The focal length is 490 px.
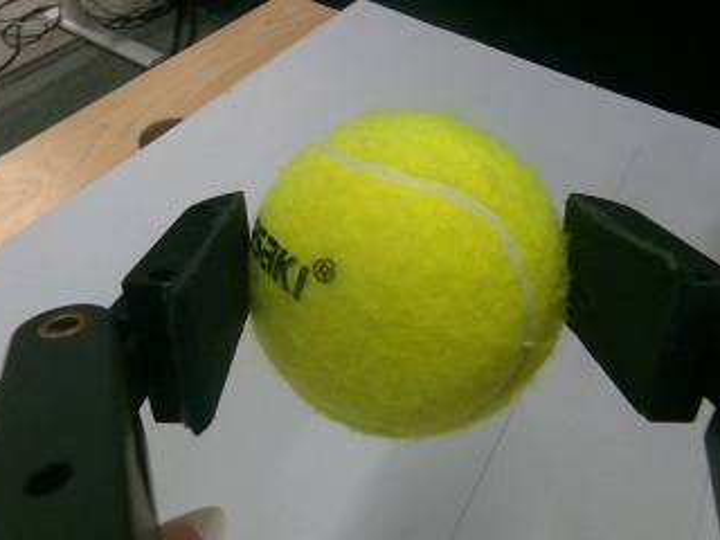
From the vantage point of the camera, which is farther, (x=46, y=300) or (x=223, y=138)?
(x=223, y=138)

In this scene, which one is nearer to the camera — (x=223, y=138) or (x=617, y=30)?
(x=223, y=138)

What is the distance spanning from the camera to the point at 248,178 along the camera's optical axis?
33.6 cm

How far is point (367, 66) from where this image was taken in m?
0.427

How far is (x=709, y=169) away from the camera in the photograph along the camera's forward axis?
1.187ft

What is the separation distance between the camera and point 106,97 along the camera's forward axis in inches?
16.53

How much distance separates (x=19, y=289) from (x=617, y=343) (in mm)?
307

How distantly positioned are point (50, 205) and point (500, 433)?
1.085 feet

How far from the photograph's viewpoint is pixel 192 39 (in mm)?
1688

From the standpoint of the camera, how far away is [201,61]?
45.9 cm

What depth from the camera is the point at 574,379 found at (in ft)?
0.840

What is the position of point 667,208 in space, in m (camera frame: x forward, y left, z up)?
(0.336, -0.216, 0.044)

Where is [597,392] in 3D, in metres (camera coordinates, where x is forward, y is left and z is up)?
(0.252, -0.125, -0.064)

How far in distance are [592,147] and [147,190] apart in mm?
328

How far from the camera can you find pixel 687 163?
0.366 m

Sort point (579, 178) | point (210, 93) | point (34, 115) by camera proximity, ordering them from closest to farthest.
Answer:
point (579, 178), point (210, 93), point (34, 115)

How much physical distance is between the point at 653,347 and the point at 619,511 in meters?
0.200

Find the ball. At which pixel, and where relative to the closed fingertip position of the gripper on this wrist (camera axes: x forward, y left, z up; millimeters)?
(408,271), offset (-41, 1, -5)
